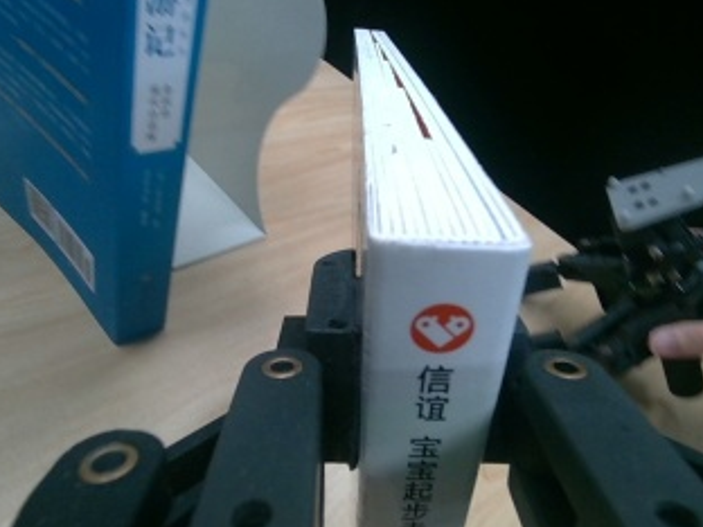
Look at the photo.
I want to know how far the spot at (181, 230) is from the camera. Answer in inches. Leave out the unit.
12.8

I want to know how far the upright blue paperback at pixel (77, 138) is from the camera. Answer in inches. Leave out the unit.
7.6

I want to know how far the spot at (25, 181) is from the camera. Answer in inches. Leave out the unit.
9.7

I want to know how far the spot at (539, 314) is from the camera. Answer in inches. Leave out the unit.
15.9

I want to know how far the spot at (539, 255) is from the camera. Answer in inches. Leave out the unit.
18.4

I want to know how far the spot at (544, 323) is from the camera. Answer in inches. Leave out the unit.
15.6

